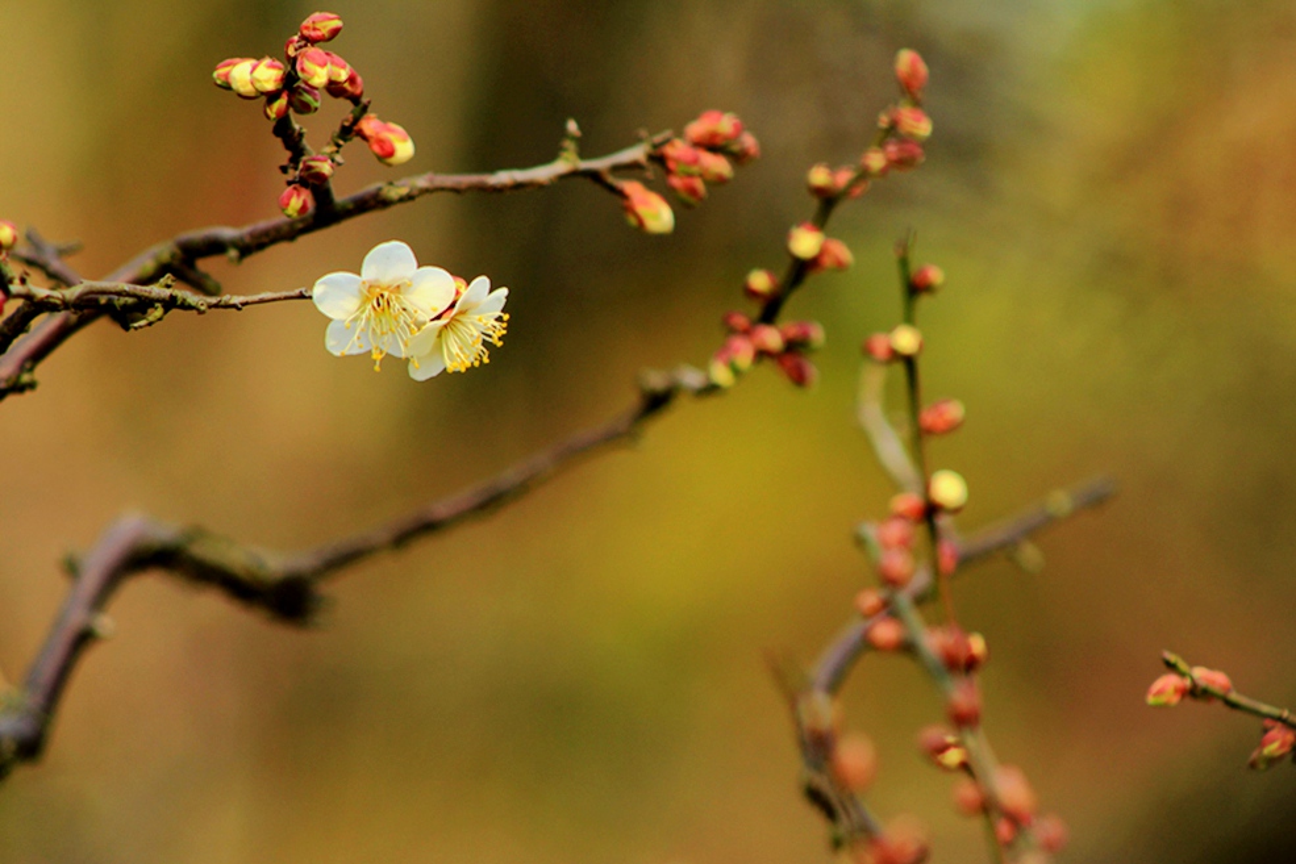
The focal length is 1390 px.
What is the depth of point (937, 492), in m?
0.319
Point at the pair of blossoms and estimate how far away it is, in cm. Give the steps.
Location: (411, 312)
Edges: (311, 296), (503, 330)
Apparent size = √((503 − 311)² + (330 − 296)²) = 195 px
Real size ≈ 4.2 cm
Depth = focal length × real size / apparent size = 1390 × 4.2 / 195 = 29.9 cm
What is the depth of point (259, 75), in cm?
26.4
